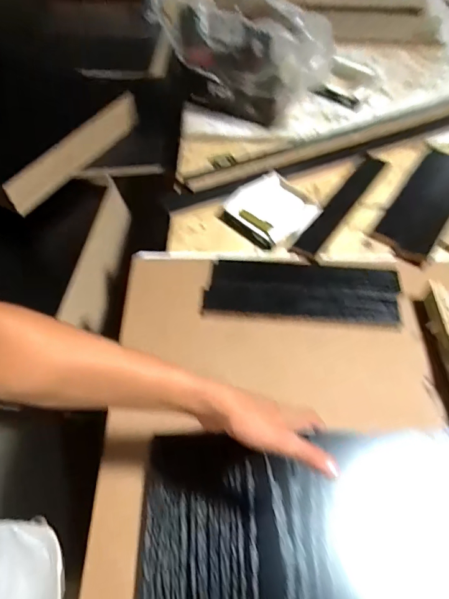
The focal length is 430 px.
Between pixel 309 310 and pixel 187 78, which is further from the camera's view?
pixel 187 78

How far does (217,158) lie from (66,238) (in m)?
0.39

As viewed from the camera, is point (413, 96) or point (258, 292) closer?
point (258, 292)

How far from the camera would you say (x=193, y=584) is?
45.8 centimetres

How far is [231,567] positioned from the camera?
46.5 centimetres

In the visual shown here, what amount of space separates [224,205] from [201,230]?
0.06m

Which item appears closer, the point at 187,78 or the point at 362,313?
the point at 362,313

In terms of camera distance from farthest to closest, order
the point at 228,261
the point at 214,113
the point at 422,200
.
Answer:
the point at 214,113
the point at 422,200
the point at 228,261

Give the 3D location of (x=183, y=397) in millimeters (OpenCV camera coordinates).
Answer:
(-38, 91, 403)

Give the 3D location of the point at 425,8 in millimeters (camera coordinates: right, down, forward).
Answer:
(532, -769, 1146)

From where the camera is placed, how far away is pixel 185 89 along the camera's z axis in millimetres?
1012

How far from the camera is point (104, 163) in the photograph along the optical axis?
997 mm

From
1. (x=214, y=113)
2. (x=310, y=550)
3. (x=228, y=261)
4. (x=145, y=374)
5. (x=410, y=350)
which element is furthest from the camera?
(x=214, y=113)

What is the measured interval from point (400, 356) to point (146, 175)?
0.69 m

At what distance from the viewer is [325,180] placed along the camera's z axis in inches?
34.31

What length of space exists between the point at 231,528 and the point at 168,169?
0.77 m

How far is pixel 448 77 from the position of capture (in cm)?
101.1

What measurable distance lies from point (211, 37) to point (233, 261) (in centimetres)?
42.7

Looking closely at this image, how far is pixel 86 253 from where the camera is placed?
97.7cm

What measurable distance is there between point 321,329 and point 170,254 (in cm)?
27.9

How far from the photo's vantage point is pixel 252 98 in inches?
36.61

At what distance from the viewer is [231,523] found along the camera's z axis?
491 millimetres

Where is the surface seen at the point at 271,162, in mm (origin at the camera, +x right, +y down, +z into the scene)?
(92, -267, 848)
